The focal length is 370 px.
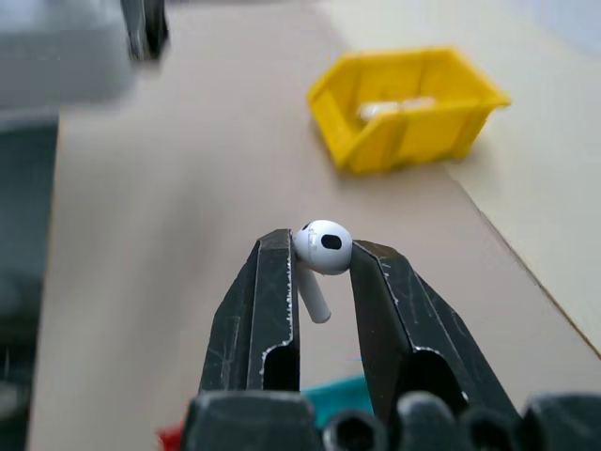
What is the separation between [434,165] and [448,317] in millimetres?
359

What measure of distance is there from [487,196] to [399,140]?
110 mm

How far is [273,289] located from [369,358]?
0.083 ft

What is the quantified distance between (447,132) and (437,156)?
1.33 inches

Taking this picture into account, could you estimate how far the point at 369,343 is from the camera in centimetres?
7.5

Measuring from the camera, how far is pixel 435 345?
60mm

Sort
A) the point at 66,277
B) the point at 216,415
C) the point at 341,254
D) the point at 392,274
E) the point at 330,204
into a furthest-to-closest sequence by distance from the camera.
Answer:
the point at 330,204 > the point at 66,277 > the point at 341,254 > the point at 392,274 > the point at 216,415

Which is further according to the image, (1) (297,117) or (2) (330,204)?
(1) (297,117)

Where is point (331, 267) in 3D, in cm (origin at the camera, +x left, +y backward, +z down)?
(-0.9, -9.4, 1.1)

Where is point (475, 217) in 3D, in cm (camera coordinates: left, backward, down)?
(-16.9, -35.2, -0.5)

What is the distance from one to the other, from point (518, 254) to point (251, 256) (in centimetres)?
32.4

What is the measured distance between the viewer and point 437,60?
0.418 m

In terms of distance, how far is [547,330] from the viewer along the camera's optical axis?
28.4cm

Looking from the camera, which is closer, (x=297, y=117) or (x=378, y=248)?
(x=378, y=248)

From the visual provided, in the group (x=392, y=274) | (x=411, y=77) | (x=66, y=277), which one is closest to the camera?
(x=392, y=274)

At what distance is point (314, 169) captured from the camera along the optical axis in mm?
379

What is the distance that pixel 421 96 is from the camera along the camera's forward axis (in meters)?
0.447

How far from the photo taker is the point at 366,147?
34.1 cm

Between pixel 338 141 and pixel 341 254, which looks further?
pixel 338 141

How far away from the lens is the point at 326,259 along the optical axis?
0.306ft

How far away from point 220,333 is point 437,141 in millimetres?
357

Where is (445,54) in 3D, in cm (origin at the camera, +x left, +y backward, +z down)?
(-16.6, -41.3, -18.8)

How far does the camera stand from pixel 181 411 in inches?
9.27
